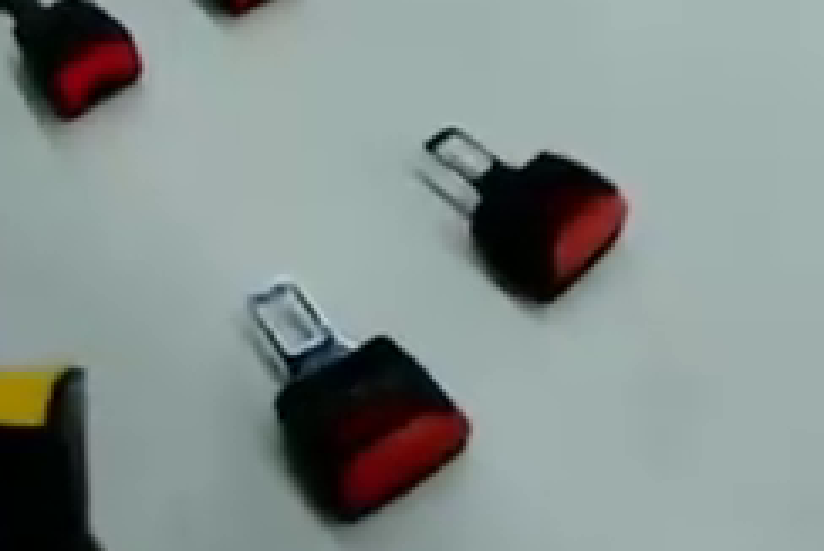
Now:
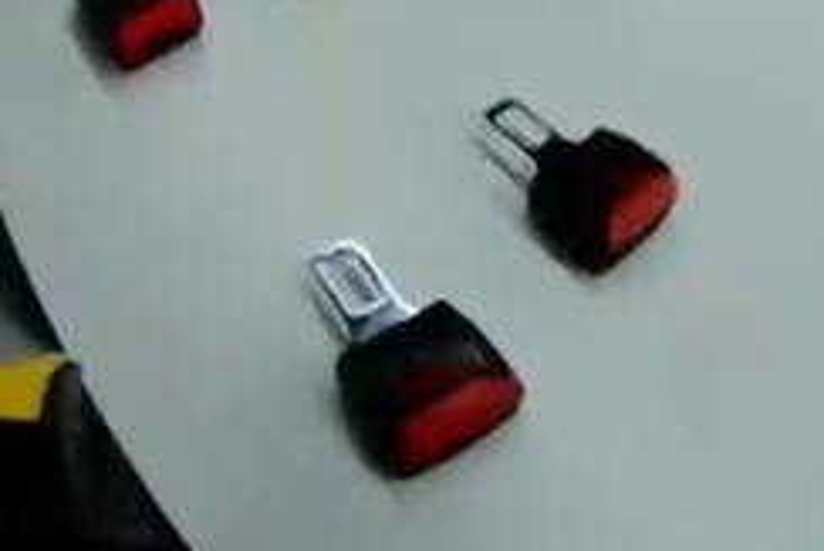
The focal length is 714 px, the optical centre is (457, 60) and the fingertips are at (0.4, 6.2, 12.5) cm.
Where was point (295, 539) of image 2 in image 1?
out of view
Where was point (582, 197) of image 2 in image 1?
[526, 224]
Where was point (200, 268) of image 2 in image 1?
[141, 311]
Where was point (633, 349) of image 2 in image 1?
[587, 377]
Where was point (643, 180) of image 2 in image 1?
[589, 203]
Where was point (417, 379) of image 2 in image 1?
[358, 417]
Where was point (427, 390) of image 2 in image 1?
[369, 429]
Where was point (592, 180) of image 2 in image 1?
[536, 206]
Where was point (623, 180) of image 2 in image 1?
[568, 204]
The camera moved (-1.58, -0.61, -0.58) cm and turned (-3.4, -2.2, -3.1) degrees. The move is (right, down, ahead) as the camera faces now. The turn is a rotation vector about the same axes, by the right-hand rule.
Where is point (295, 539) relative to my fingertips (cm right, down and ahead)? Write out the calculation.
Same point in image 1: out of view, so can't triangulate
Depth by eye ~ 18.8 cm
Right of the camera ~ -5.2 cm
Down from the camera ~ 15.4 cm
From the fingertips = (right, down, depth) - fingertips = (-5.2, 15.4, 18.8) - (0.4, 6.2, 12.5) = (-5.6, 9.2, 6.3) cm
Is that point where the fingertips would close? no
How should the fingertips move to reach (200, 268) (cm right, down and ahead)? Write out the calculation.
Same point in image 1: (141, 311)
Lens distortion: too large to triangulate
Depth by eye ~ 25.8 cm
Right of the camera ~ -10.0 cm
Down from the camera ~ 8.2 cm
From the fingertips = (right, down, depth) - fingertips = (-10.0, 8.2, 25.8) - (0.4, 6.2, 12.5) = (-10.4, 2.0, 13.3) cm
Is that point where the fingertips would close? no
